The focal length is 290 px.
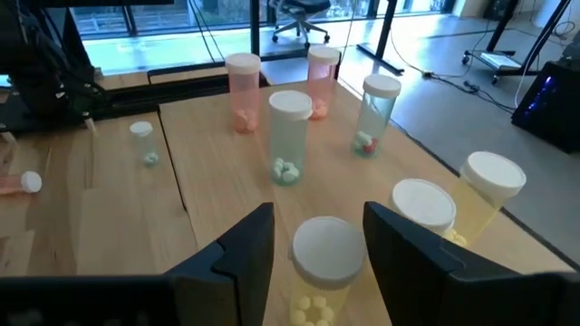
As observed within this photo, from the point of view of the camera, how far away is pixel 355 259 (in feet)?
0.32

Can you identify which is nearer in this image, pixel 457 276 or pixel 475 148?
pixel 457 276

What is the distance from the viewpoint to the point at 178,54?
9.496ft

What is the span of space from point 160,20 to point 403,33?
9.805ft

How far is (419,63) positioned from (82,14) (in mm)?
3541

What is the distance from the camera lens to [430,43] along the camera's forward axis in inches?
141.86

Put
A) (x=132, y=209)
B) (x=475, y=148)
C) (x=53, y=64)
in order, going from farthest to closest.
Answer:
(x=475, y=148) > (x=53, y=64) > (x=132, y=209)

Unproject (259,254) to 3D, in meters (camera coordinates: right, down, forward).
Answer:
(-0.009, 0.024, 0.077)

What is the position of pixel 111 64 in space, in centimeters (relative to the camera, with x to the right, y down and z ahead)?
(-166.3, -88.8, 262.1)

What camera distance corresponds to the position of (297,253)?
0.10 meters

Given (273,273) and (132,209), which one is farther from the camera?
(132,209)

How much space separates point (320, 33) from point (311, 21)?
0.870ft

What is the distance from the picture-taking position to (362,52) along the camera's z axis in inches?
128.51

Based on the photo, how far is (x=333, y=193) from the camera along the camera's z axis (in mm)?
210

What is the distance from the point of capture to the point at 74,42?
1.08 m

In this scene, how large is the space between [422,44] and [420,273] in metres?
4.07

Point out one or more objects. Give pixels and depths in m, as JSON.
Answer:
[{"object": "yellow bottle", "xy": [327, 263], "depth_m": 0.097}]

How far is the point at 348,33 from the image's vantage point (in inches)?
143.85
